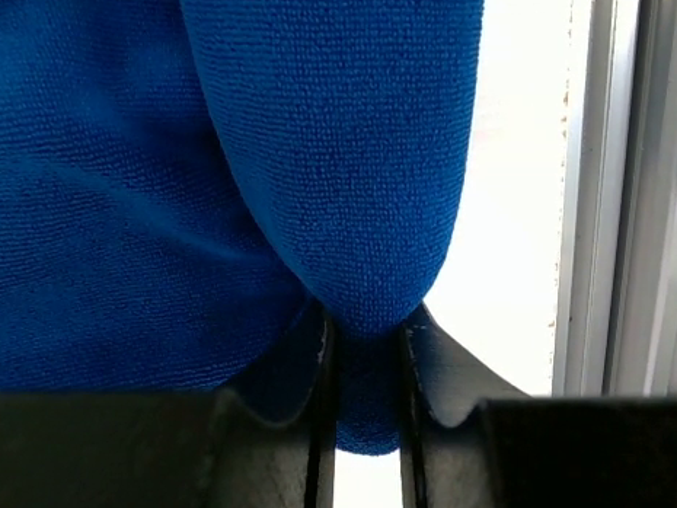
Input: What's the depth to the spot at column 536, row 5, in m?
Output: Its depth is about 0.148 metres.
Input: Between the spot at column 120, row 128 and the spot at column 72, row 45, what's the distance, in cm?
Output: Around 1.8 centimetres, point to point.
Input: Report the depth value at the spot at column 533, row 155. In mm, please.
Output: Looks like 165 millimetres.
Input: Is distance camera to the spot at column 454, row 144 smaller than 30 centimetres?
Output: yes
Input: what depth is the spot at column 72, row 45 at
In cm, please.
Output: The spot at column 72, row 45 sits about 11.4 centimetres away.
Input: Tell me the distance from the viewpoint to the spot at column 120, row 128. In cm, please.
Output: 11.8 centimetres, roughly.
